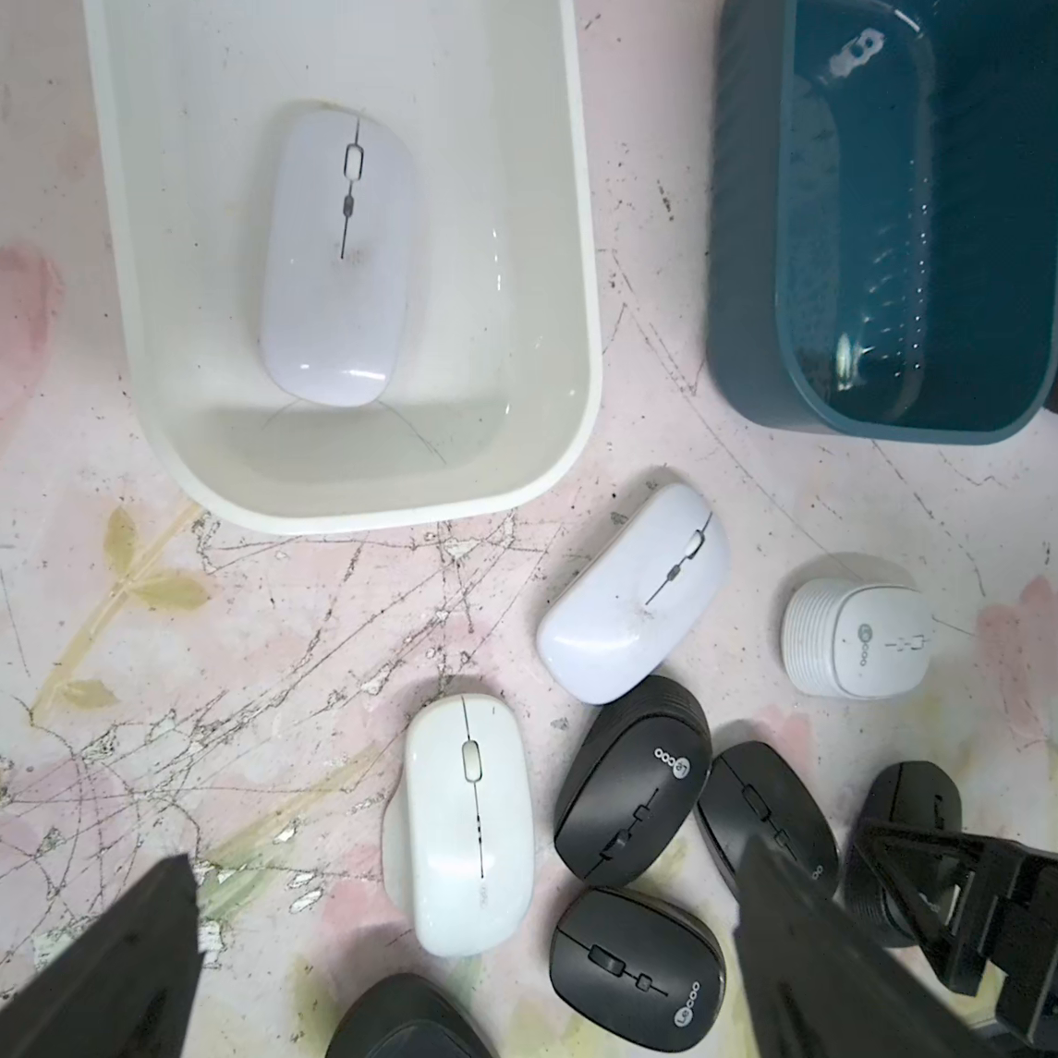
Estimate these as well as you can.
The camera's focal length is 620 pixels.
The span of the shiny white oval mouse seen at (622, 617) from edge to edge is 5.6 centimeters.
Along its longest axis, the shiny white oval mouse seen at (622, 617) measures 10.8 centimeters.
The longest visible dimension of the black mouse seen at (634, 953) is 8.8 centimeters.
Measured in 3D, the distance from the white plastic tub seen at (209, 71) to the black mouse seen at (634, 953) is 40.8 centimeters.
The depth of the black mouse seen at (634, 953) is 29.4 centimeters.
